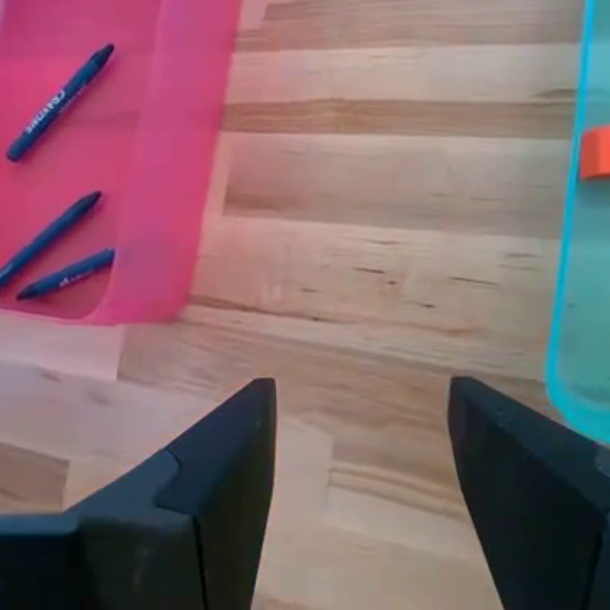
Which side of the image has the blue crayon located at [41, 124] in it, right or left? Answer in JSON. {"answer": "left"}
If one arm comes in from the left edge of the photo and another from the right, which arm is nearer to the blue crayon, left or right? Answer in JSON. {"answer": "left"}
